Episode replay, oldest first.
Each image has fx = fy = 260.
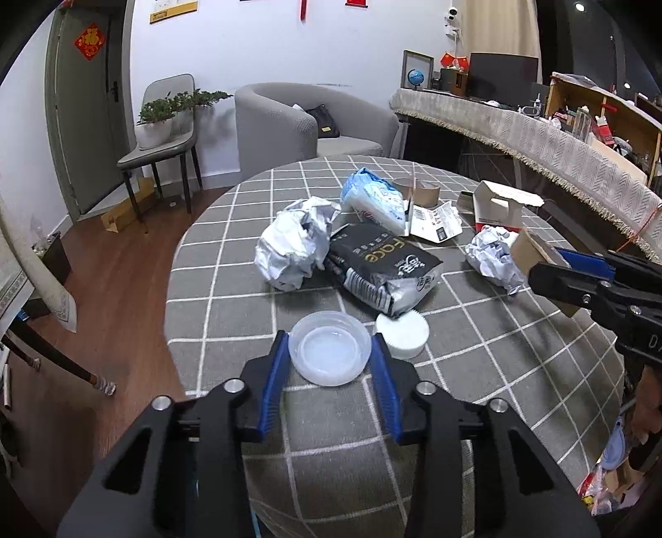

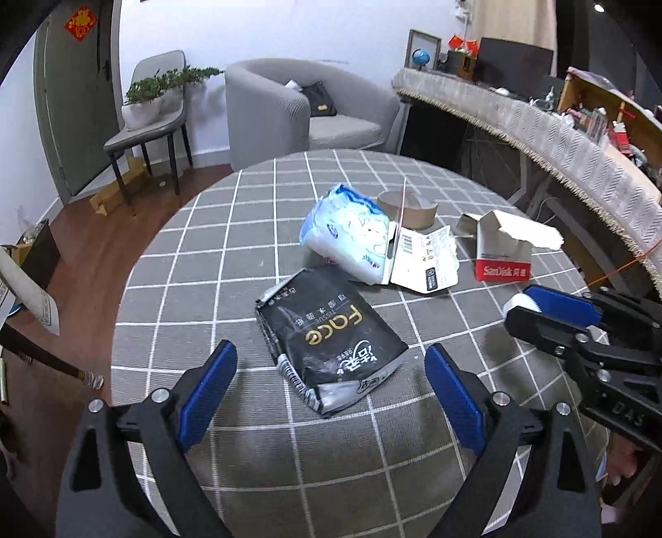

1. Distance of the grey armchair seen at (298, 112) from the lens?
0.667 metres
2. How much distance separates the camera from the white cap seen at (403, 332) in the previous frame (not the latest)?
0.128 metres
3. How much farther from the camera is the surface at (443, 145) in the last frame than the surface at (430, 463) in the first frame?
1.340 metres
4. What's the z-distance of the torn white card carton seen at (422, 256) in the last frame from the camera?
0.196 metres
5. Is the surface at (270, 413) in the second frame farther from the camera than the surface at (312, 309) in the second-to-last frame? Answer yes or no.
no
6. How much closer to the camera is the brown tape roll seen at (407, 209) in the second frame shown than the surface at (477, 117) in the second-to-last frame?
0.608 metres
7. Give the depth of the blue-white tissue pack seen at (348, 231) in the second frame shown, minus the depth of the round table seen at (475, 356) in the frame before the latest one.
0.039 metres
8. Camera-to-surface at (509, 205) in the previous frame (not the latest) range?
0.227 metres
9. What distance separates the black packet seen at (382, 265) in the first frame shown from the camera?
0.146 metres
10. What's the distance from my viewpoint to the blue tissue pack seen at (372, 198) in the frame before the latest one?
0.198 metres
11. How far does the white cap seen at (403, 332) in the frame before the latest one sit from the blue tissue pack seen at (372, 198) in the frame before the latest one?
0.115 metres
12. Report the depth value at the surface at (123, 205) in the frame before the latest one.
1.191 metres
